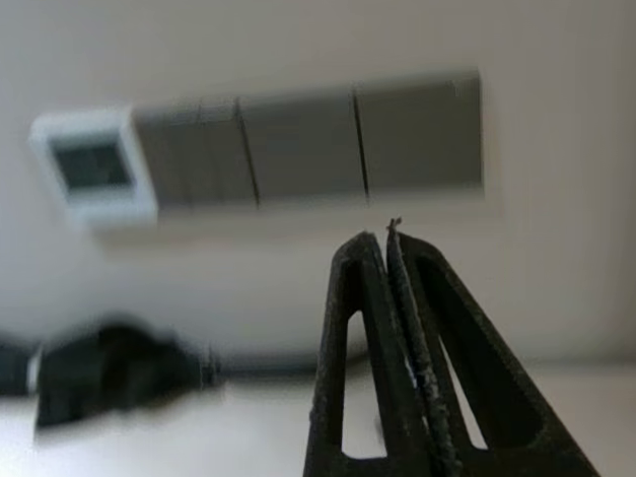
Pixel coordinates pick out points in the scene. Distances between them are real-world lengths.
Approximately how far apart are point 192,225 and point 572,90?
1.019ft

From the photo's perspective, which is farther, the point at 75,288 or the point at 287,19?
the point at 75,288

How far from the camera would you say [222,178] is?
0.506 meters

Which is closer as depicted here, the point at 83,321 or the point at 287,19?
the point at 287,19

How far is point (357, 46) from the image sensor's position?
448 millimetres

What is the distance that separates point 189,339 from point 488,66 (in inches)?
14.51

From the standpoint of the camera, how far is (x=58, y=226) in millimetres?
582

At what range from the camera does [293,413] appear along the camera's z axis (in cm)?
55.8

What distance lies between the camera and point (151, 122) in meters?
0.492

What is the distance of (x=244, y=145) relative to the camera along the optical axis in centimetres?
49.0

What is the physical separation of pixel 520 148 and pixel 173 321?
0.349m

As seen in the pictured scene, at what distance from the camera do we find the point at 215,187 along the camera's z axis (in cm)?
51.1

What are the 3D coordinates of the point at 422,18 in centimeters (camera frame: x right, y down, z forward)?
(6.7, -14.0, 43.2)

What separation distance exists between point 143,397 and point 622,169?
0.428 m

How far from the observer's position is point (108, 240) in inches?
22.89

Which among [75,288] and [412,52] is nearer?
[412,52]

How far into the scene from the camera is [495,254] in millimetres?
519

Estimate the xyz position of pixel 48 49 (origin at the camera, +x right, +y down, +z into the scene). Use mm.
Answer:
(-200, -139, 487)

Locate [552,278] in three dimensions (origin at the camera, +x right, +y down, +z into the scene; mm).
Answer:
(186, 33, 522)

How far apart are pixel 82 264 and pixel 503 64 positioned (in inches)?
15.80

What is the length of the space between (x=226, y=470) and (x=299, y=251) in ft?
0.620
